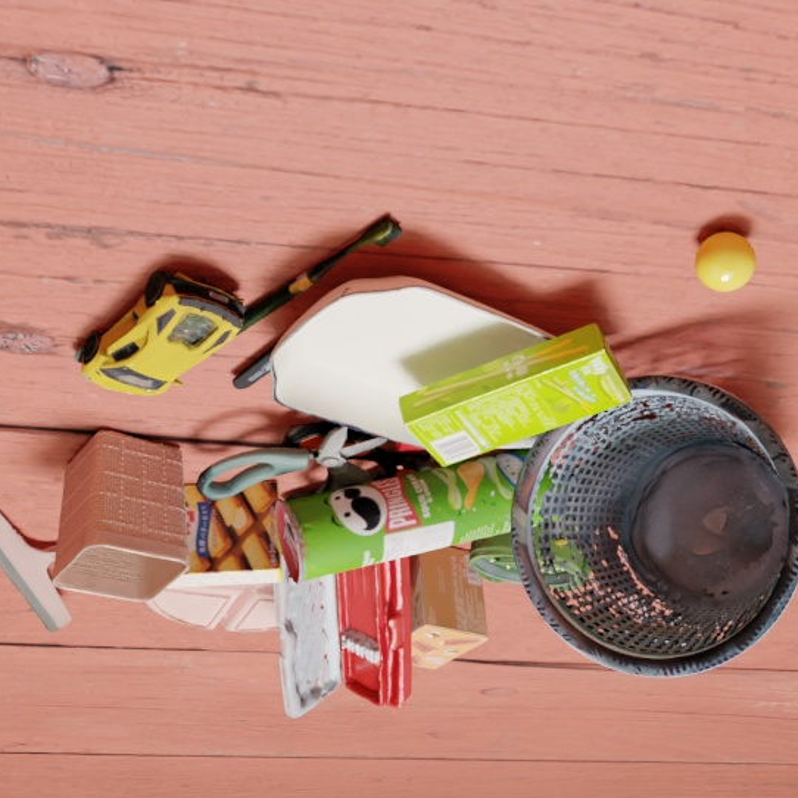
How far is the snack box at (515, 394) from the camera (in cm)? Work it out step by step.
Edge pixels: (411, 434), (613, 359)
Real span across the view ≈ 15.9 cm
Span in the image = √((613 − 411)² + (434 − 359)²) = 215 px
Focal length ≈ 1350 px
Depth = focal length × real span / span in the image = 1350 × 15.9 / 215 = 99.8 cm
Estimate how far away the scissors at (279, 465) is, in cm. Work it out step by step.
Edge pixels: (198, 491), (386, 438)
Real span across the view ≈ 16.1 cm
Span in the image = √((386 − 198)² + (491 − 438)²) = 195 px
Depth = focal length × real span / span in the image = 1350 × 16.1 / 195 = 111.5 cm
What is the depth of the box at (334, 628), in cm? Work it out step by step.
Edge pixels: (285, 562), (286, 714)
Real span across the view ≈ 14.3 cm
Span in the image = √((286 − 285)² + (714 − 562)²) = 152 px
Depth = focal length × real span / span in the image = 1350 × 14.3 / 152 = 127.0 cm
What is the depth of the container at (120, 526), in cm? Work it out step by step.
Edge pixels: (119, 431), (119, 599)
Real span across the view ≈ 13.8 cm
Span in the image = 599 − 431 = 168 px
Depth = focal length × real span / span in the image = 1350 × 13.8 / 168 = 110.9 cm
